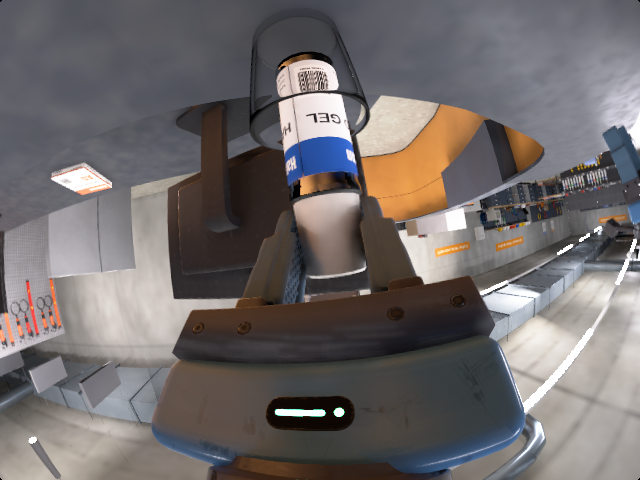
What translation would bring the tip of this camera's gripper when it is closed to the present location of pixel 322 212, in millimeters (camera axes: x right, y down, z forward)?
(-6, -3, -29)

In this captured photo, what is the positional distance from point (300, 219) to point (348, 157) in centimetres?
4.4

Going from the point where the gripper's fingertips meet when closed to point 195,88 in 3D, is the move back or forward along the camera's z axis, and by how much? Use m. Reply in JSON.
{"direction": "forward", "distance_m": 0.028}

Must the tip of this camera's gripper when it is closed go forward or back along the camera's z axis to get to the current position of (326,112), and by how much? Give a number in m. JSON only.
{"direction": "back", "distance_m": 0.029}

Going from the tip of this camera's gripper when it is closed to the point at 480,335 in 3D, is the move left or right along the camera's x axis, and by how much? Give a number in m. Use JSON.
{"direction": "right", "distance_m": 0.033}

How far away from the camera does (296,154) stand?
0.13 m

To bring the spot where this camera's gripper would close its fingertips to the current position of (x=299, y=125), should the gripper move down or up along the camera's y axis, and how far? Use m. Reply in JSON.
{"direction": "up", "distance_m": 0.053}

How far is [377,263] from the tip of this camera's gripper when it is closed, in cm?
6.7

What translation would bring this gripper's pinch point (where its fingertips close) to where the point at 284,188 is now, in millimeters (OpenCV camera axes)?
(-72, -82, 274)

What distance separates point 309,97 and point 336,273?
0.10 meters

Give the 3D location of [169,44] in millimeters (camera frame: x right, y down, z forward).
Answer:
(-116, -151, 115)

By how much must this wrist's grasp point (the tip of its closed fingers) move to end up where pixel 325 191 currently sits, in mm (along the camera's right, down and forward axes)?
(-5, -14, -30)

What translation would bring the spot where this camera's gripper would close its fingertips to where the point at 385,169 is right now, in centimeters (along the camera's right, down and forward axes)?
(98.5, -105.7, 329.0)

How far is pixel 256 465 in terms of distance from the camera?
0.03m

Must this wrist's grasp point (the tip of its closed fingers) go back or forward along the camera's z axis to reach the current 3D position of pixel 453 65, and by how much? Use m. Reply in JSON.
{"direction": "forward", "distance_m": 0.031}

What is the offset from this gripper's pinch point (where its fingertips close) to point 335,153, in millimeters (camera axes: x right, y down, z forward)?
(1, -35, -29)

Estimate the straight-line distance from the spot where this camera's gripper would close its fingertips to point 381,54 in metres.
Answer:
0.17

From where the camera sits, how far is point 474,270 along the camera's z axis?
7.04 meters

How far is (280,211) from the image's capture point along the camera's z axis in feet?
1.40

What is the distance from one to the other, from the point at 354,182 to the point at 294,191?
0.110 ft
